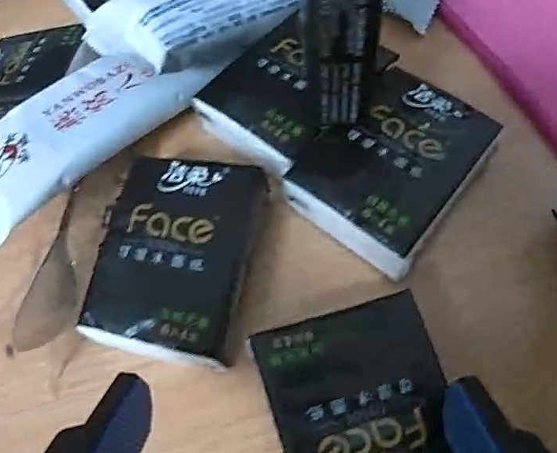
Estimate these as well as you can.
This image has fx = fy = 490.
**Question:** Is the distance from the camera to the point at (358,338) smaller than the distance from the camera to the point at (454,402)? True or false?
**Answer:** false

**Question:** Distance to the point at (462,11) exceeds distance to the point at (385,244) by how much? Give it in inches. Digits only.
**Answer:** 2.5

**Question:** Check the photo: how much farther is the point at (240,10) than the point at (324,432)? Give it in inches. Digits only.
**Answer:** 2.1

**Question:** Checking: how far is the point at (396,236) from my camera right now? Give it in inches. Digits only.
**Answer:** 5.3

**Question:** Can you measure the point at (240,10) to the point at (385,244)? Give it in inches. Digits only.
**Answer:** 4.0

